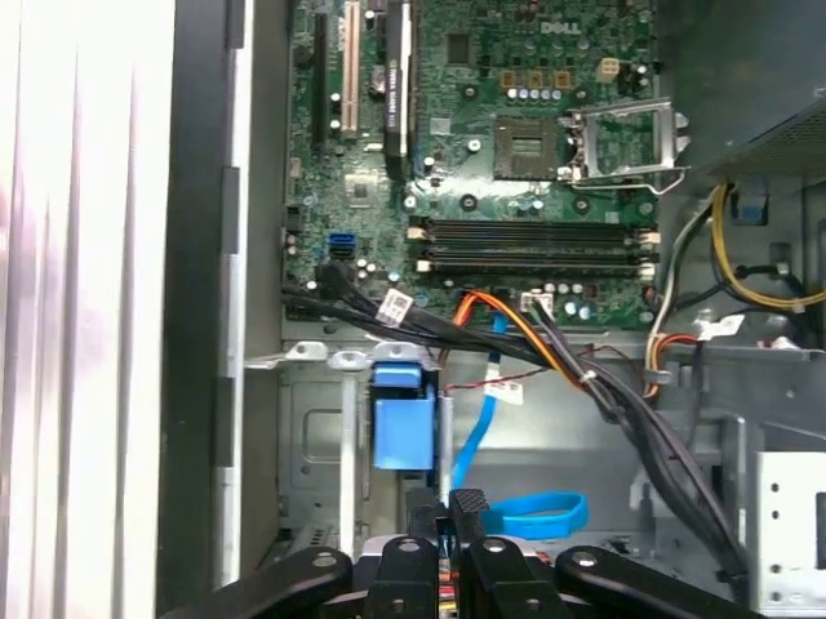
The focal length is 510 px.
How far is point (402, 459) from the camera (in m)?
0.191
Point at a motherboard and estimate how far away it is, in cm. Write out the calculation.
Position in the image: (469, 142)
Endpoints: (289, 152), (663, 166)
Size in the image = √((663 - 289)² + (166 - 152)²) = 374 px
Physical size ≈ 23.9 cm
Depth = focal length · physical size / size in the image = 510 · 23.9 / 374 = 32.6 cm
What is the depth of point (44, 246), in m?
0.354
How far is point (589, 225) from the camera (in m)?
0.330
